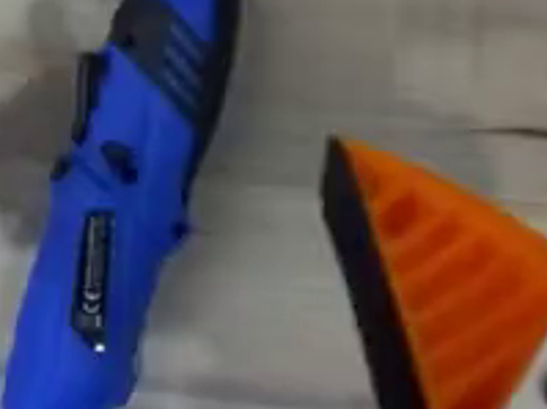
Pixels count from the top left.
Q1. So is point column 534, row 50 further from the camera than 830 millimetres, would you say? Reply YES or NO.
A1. NO

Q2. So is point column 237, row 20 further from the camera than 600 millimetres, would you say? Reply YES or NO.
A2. NO

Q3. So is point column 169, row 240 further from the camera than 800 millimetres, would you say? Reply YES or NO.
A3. NO

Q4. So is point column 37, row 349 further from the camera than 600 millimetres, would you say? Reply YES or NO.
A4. NO

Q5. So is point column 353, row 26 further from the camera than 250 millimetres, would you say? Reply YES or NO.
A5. YES

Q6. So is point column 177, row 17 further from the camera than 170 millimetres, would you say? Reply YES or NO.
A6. YES

